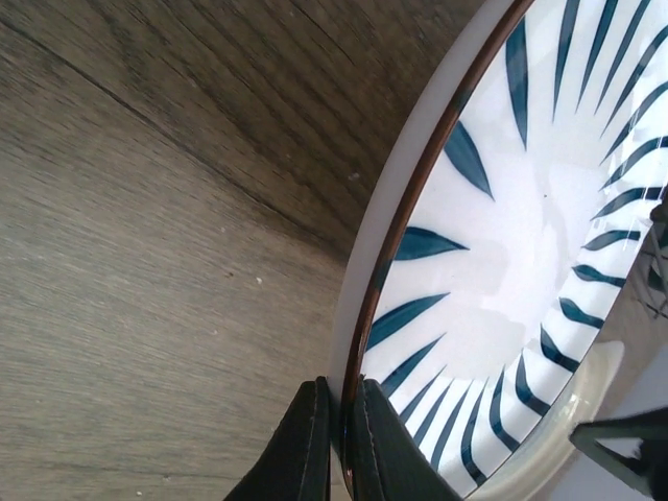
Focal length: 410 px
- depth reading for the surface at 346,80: 16cm
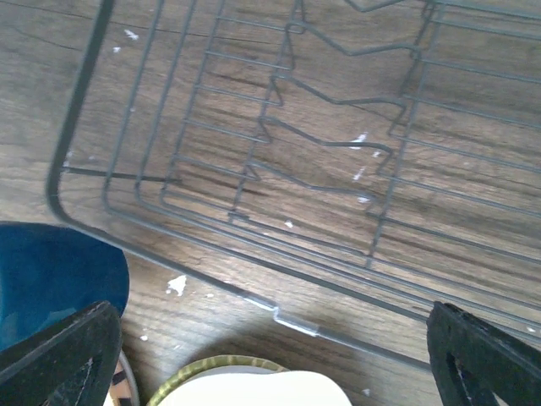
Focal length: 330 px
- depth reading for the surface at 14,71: 33cm
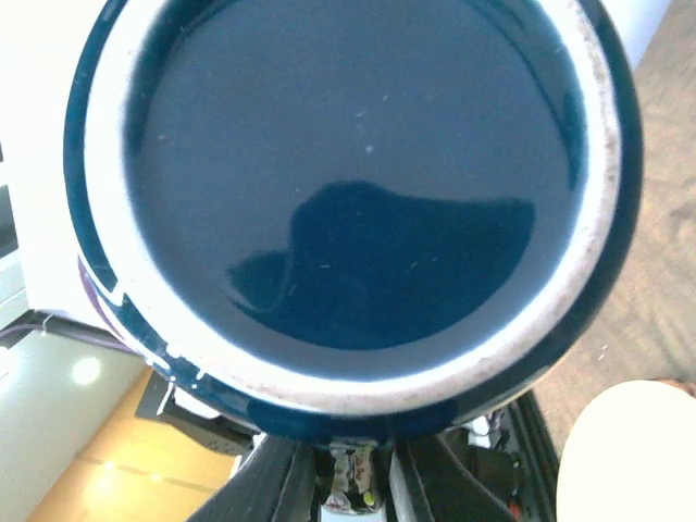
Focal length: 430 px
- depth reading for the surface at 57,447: 334cm
